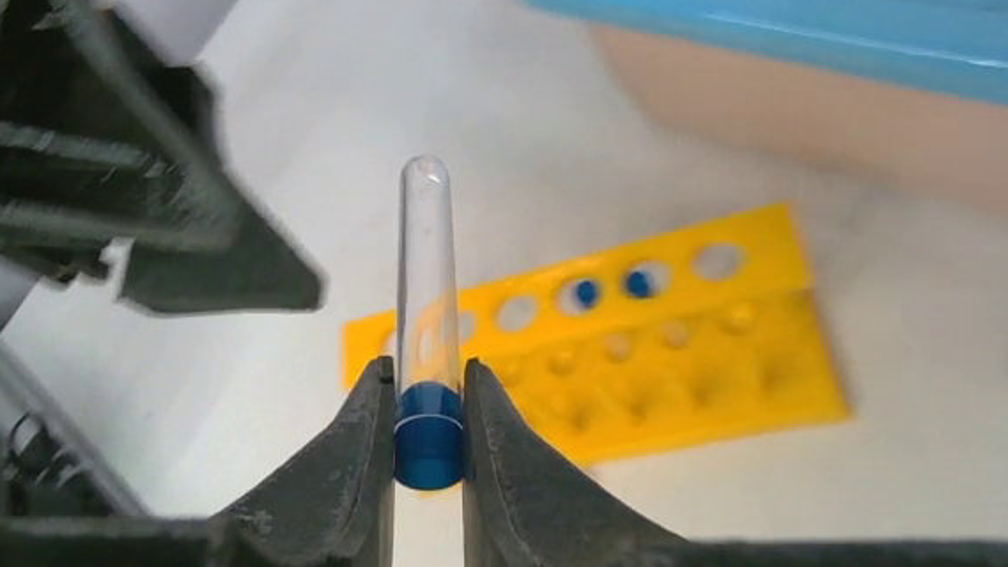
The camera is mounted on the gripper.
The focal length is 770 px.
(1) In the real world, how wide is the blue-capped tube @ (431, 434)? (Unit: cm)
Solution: 1.2 cm
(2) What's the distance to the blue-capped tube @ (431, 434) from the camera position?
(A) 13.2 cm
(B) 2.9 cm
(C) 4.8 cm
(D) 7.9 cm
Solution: A
